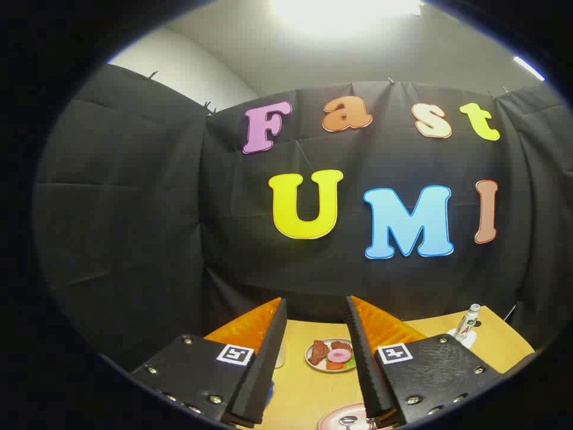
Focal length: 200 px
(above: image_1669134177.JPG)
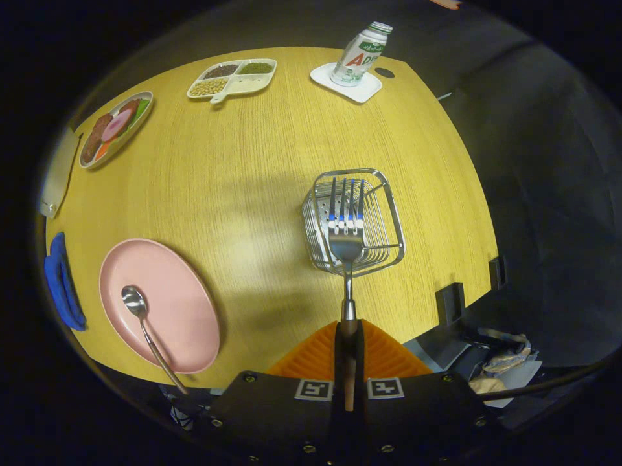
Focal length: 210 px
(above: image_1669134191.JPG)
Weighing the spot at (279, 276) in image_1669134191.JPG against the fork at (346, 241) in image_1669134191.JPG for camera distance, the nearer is the fork at (346, 241) in image_1669134191.JPG.
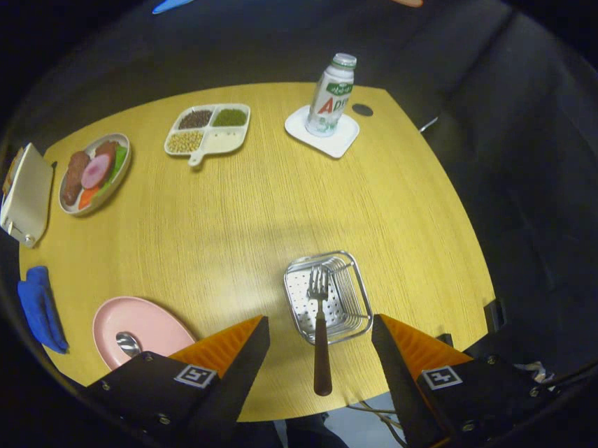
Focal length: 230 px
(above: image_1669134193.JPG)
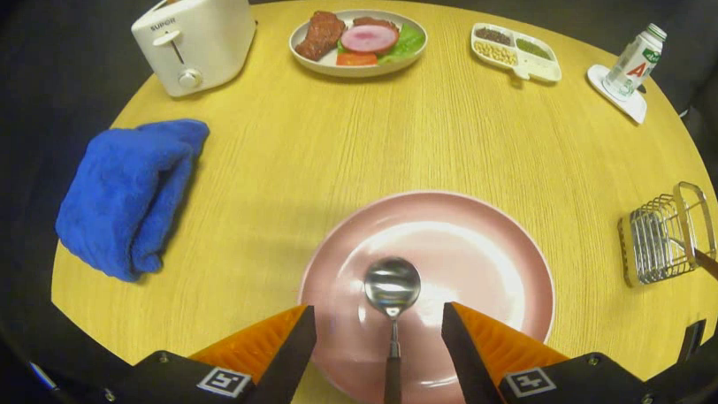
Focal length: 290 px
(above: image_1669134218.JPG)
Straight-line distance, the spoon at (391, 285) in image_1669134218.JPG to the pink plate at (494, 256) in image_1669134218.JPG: 96 millimetres.
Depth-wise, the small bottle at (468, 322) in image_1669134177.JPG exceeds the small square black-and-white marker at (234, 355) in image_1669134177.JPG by 284 millimetres.
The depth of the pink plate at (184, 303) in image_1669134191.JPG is 226 millimetres.
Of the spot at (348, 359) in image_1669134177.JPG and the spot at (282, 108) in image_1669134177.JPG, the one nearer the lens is the spot at (348, 359) in image_1669134177.JPG.
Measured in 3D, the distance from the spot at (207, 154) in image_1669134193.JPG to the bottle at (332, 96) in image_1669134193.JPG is 260 millimetres.
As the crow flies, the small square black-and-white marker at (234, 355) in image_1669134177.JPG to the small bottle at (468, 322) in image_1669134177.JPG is 790 millimetres.
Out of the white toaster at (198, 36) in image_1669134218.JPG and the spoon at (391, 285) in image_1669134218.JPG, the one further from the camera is the white toaster.
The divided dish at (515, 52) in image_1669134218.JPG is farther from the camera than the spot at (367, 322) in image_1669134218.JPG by 166 millimetres.
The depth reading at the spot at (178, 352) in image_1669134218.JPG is 197 millimetres.
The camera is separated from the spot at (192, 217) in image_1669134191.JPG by 259 millimetres.
